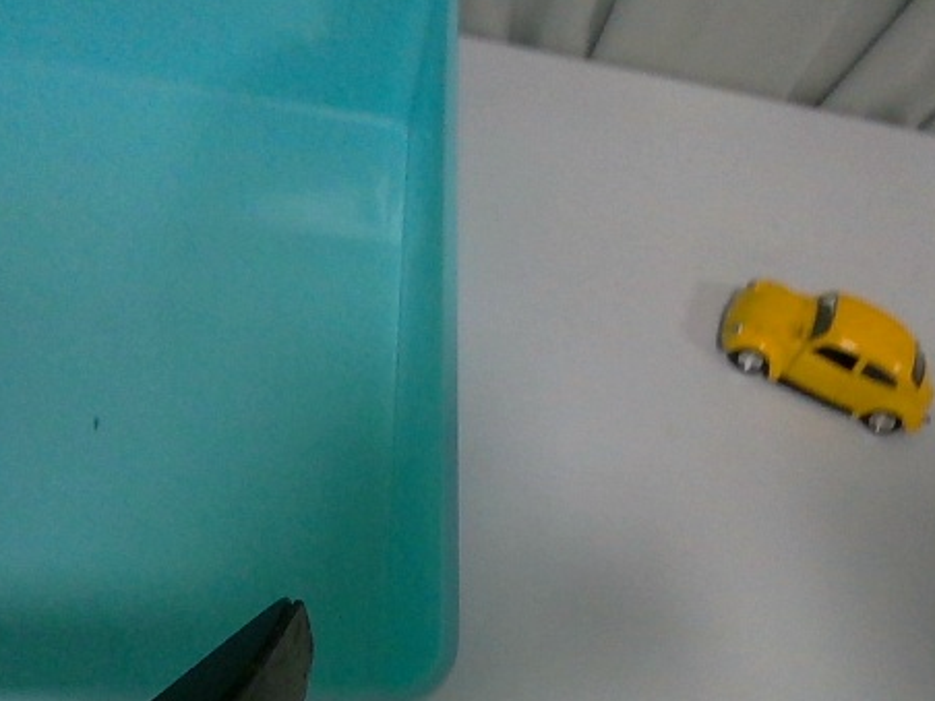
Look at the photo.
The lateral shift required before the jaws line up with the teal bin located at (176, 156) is 7 inches left.
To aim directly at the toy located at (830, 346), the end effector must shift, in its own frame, down.
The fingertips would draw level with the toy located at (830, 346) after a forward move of 10 inches.
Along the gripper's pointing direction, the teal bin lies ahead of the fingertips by 12 inches.
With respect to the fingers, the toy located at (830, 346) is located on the right.
